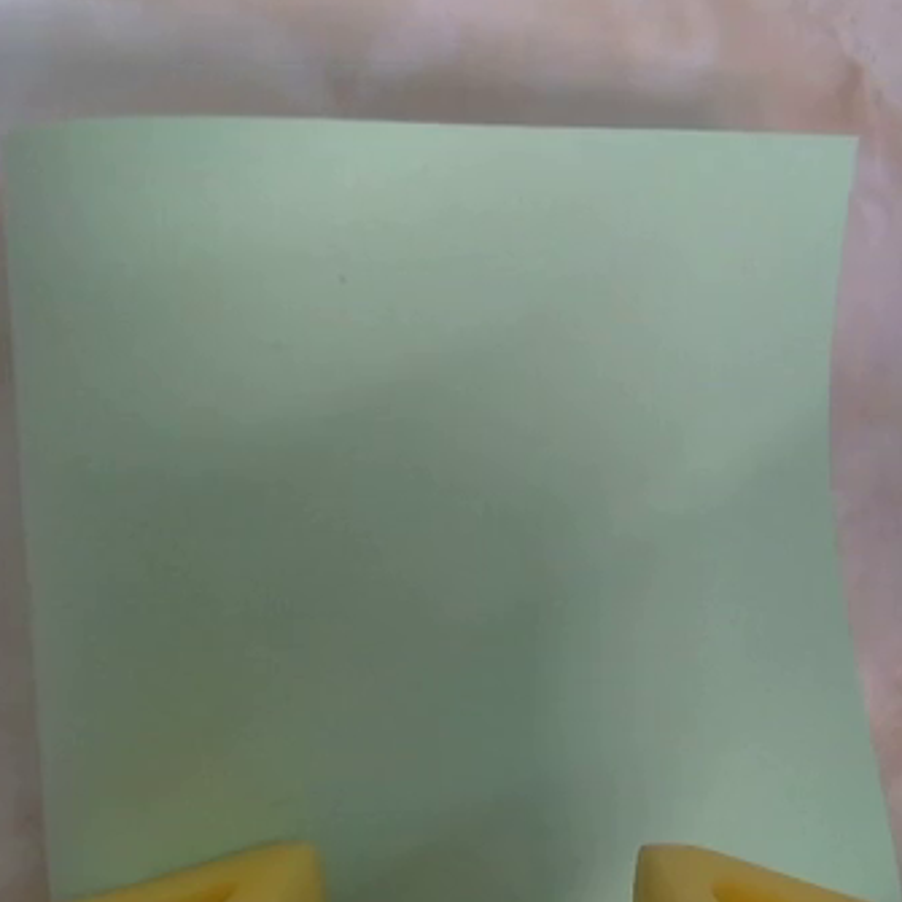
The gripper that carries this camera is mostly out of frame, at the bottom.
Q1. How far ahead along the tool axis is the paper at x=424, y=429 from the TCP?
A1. ~28 millimeters.

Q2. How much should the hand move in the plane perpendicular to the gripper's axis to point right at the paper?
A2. Left by 5 millimeters and up by 33 millimeters.

